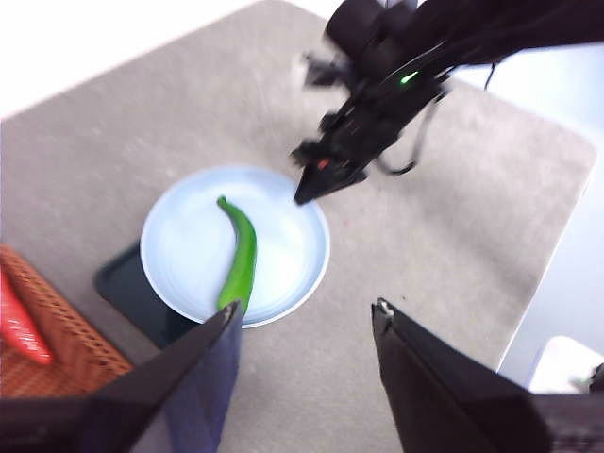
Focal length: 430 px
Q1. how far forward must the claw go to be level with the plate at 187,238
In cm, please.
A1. about 38.4cm

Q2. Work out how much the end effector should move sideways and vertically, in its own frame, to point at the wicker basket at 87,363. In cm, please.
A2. left 21.0cm, down 19.2cm

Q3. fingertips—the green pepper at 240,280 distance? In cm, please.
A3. about 36.0cm

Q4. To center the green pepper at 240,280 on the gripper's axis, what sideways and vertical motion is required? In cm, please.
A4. left 7.7cm, down 15.4cm

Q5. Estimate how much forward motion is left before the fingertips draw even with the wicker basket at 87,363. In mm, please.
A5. about 222mm

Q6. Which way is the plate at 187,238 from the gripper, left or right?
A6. left

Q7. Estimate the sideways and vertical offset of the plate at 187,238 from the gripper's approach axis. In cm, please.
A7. left 15.2cm, down 12.9cm

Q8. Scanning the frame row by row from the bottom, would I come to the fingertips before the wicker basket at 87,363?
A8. no

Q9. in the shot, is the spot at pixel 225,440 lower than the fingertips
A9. yes

